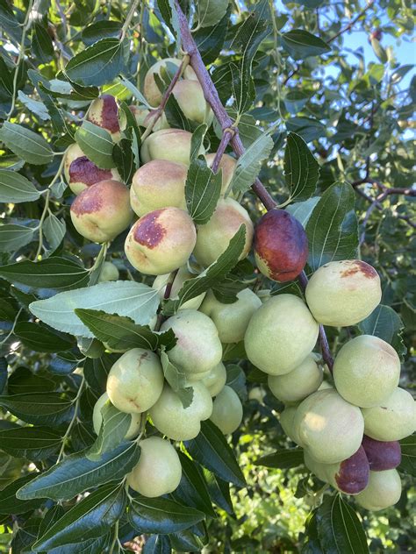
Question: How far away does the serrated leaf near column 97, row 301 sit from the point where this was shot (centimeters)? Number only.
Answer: 33.6

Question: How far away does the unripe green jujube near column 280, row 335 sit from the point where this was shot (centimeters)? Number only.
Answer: 35.0

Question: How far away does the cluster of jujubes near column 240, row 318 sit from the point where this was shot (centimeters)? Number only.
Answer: 37.6

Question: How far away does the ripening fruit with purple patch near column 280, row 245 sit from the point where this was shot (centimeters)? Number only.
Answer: 34.5

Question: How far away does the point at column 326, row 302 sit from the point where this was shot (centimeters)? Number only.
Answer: 35.2

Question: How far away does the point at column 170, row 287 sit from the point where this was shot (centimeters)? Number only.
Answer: 35.7

